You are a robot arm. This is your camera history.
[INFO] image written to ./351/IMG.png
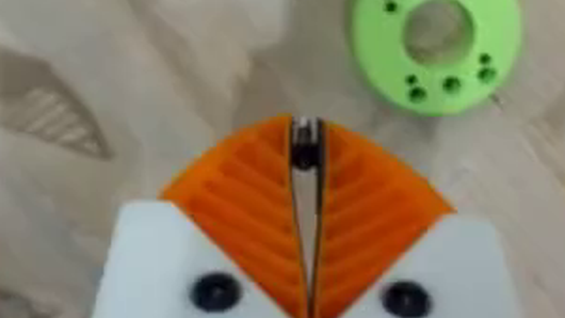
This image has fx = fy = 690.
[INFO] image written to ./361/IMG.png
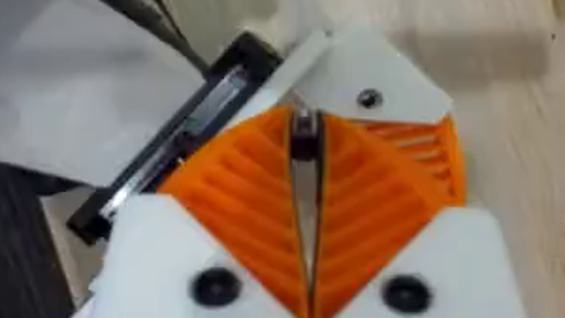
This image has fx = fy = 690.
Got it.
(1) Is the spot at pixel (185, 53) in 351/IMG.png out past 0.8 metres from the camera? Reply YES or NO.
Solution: NO
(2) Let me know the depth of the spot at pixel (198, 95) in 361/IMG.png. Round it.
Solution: around 0.25 metres
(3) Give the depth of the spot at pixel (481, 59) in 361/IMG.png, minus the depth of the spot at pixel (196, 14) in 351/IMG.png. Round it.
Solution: 0.07 metres
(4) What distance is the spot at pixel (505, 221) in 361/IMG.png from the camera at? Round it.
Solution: around 0.44 metres
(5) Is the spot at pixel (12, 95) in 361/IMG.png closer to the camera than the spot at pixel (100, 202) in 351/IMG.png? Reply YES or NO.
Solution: YES
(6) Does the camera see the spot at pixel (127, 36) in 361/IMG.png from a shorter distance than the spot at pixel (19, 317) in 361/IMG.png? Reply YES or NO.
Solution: YES
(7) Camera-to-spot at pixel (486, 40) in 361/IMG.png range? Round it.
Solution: around 0.43 metres
